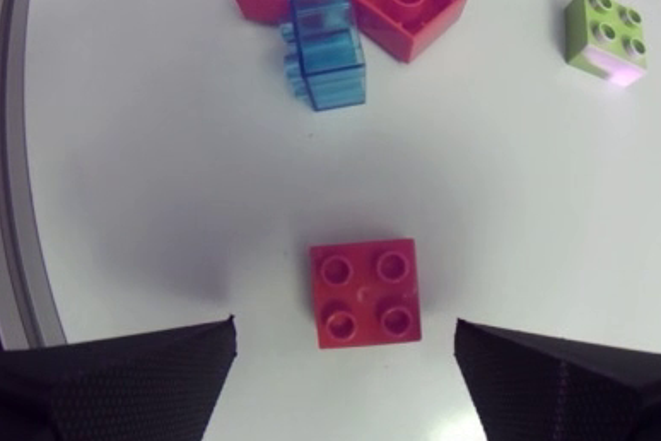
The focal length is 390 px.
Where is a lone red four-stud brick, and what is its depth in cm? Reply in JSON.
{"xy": [366, 291], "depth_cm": 11.5}
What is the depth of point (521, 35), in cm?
13.5
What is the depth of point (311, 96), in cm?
12.1
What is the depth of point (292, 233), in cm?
13.5
